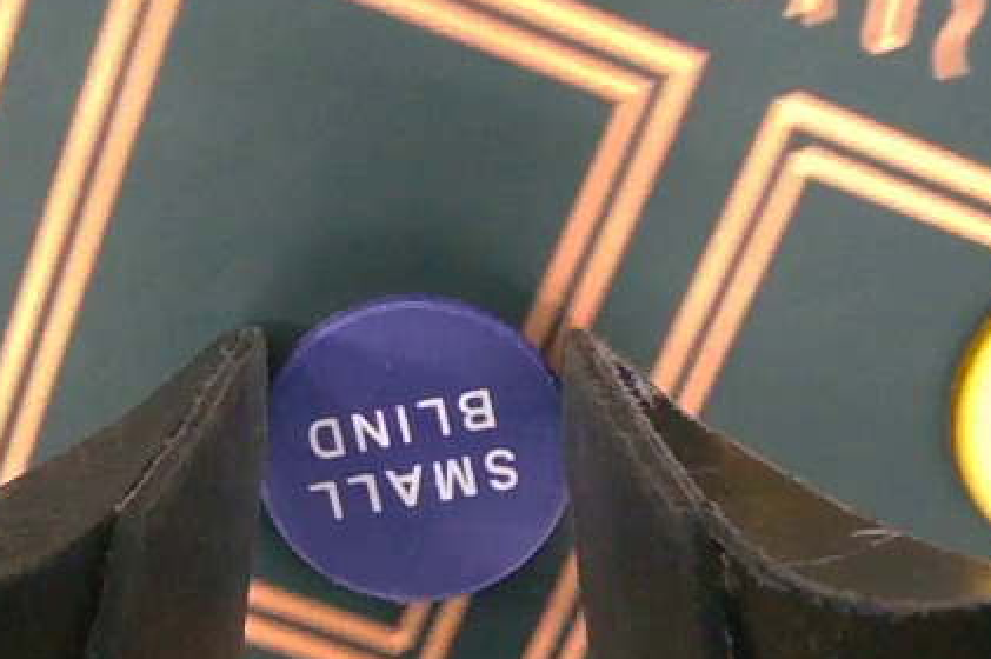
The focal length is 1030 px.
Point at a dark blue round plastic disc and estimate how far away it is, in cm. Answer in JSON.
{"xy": [415, 417], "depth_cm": 14.3}
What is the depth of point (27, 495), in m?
0.087
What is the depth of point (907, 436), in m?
0.154
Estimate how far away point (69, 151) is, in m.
0.146
